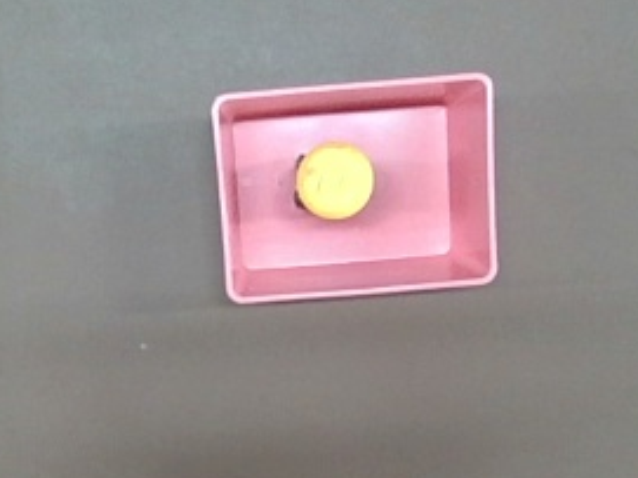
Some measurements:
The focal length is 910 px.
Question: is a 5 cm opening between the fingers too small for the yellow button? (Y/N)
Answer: N

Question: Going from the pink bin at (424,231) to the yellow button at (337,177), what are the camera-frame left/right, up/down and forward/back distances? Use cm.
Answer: 6.3 to the left, 1.4 up, 8.9 back

